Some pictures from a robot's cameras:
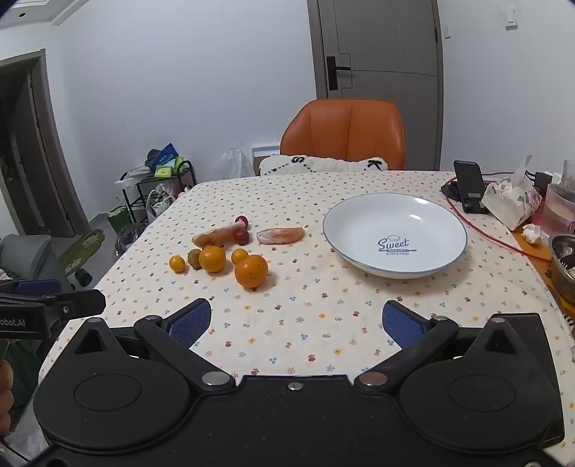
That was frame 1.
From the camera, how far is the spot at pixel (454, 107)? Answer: Around 134.3 centimeters.
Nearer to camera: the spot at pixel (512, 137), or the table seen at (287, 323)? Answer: The table seen at (287, 323).
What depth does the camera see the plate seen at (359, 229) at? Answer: Around 40.7 centimeters.
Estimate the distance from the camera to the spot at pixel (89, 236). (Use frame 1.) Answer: Around 210.4 centimeters.
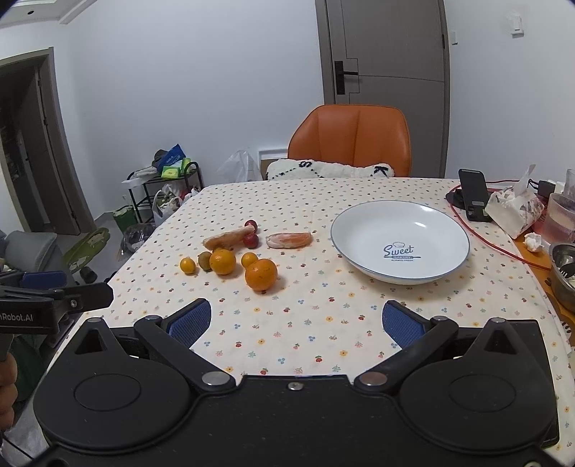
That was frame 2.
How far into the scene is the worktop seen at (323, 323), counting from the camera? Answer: Around 28.9 centimeters.
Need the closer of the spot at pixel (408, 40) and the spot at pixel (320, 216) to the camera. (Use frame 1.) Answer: The spot at pixel (320, 216).
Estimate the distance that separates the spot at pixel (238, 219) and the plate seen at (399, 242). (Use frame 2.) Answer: Around 30.8 centimeters.
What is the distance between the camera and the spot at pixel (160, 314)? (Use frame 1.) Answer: Around 30.2 centimeters.
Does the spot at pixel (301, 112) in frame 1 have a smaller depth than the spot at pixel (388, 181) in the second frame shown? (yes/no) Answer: No.
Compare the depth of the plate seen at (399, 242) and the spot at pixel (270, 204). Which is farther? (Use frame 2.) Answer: The spot at pixel (270, 204).
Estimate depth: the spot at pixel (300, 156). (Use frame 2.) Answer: Around 98.5 centimeters.
